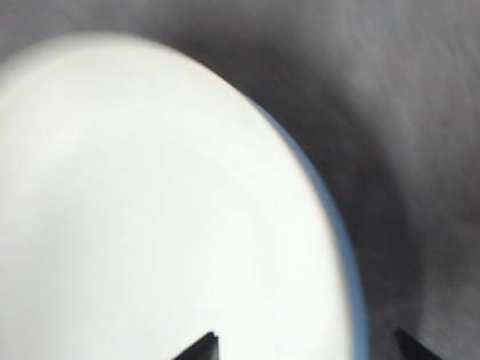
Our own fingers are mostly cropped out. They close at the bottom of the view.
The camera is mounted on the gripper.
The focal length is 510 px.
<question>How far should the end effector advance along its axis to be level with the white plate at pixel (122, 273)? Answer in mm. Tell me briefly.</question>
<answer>89 mm or so.</answer>
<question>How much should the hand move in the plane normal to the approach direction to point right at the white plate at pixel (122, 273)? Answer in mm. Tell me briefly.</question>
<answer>You'd move 75 mm left and 25 mm down.</answer>
